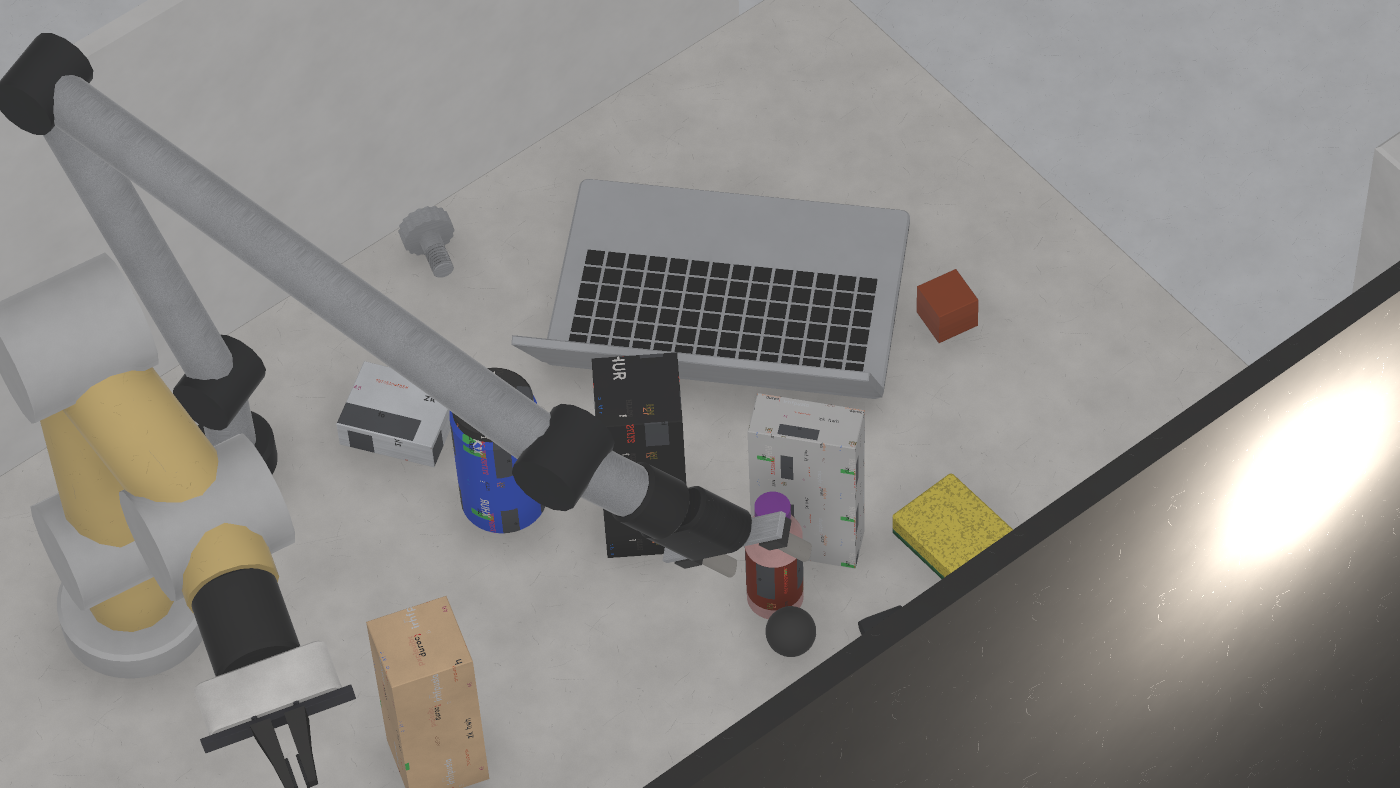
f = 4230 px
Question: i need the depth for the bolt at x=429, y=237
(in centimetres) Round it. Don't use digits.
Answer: Three hundred eighty centimetres

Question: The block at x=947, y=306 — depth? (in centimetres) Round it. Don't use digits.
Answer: Three hundred seventy-three centimetres

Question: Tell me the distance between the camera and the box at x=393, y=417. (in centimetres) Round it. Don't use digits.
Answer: Three hundred sixty-eight centimetres

